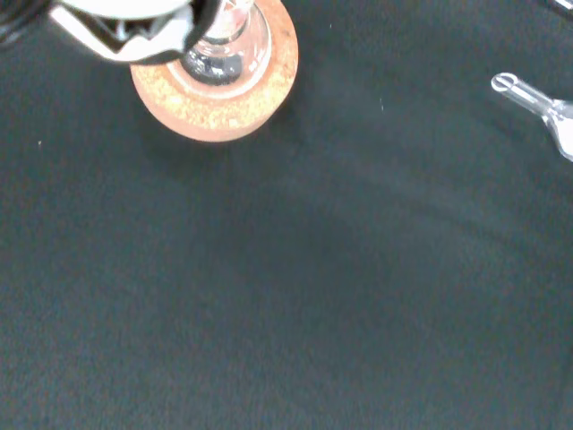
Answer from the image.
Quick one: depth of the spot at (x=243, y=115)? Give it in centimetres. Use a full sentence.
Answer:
The spot at (x=243, y=115) appears at a camera distance of 25.7 cm.
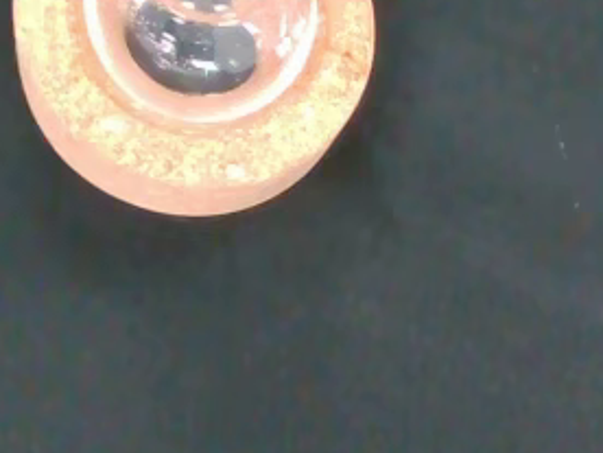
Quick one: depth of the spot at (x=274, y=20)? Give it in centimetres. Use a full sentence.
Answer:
The spot at (x=274, y=20) appears at a camera distance of 29.1 cm.
